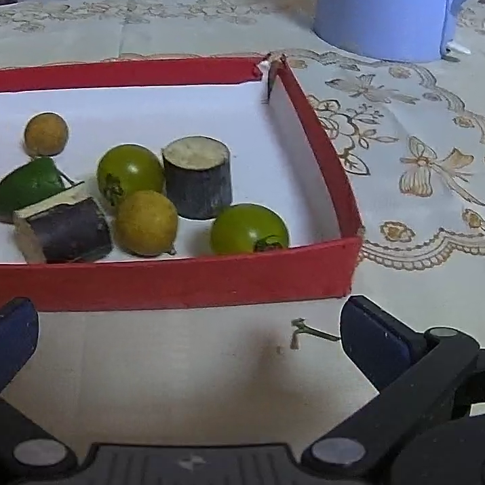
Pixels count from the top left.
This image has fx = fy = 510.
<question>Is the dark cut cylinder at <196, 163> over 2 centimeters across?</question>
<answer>yes</answer>
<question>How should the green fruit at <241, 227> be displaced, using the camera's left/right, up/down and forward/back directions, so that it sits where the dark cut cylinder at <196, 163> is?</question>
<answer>left by 1.8 centimeters, up by 2.8 centimeters and forward by 3.5 centimeters</answer>
